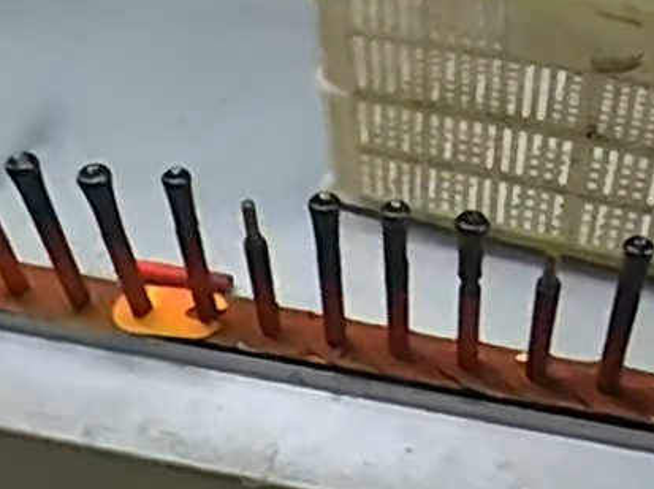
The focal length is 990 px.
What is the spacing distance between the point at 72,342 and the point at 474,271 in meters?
0.33

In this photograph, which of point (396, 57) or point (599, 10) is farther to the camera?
point (396, 57)

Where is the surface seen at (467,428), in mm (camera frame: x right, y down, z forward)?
(102, 133, 707)

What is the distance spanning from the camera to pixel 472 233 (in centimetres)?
63.2

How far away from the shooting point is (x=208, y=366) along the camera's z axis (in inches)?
29.81

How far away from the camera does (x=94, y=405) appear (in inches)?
29.57

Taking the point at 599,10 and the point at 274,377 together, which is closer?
the point at 599,10

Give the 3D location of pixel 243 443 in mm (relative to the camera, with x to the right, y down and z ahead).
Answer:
(-58, 142, 712)

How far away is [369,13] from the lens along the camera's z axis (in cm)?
75.7

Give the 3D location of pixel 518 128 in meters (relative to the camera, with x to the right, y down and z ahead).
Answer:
(0.152, -0.092, 0.778)

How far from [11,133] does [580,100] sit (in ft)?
1.89

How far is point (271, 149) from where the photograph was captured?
1114 millimetres

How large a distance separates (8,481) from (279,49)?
1.797 feet

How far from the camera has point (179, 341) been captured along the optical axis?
0.77m

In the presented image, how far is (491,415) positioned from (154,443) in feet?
0.79

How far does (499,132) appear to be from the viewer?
0.79 meters

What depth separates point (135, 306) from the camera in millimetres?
770

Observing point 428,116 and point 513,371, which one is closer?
point 513,371

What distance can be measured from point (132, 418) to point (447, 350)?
0.764 ft

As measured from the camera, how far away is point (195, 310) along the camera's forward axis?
2.529 feet

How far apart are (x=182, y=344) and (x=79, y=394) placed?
0.08 metres
